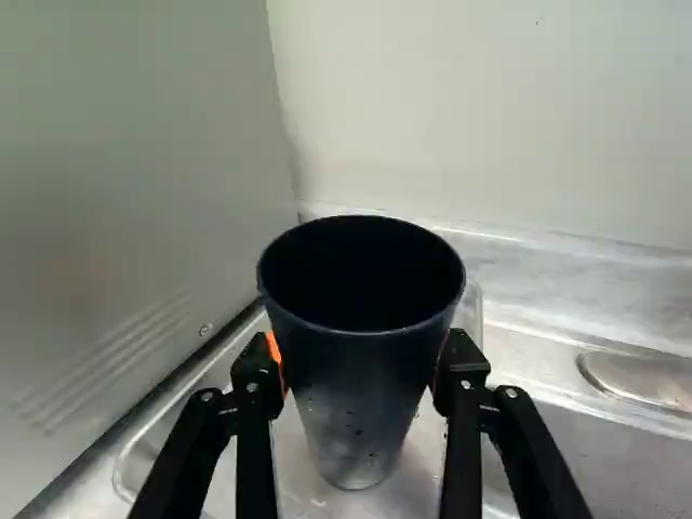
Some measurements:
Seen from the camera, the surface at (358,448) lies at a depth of 0.13 metres.
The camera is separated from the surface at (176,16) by 0.18 metres.
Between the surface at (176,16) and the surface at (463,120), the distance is 0.27 metres.
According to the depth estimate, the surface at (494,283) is 0.33 metres from the camera.
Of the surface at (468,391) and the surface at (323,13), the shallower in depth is the surface at (468,391).
